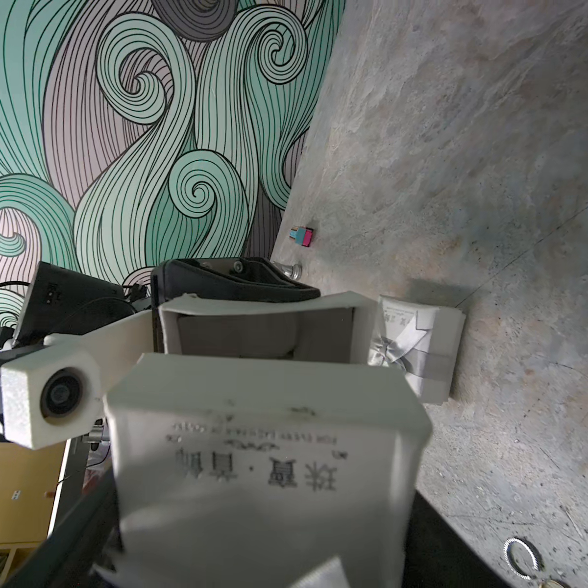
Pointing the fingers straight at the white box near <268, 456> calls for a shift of 0.4 cm to the right and 2.9 cm up.
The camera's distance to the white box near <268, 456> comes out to 6.7 cm.
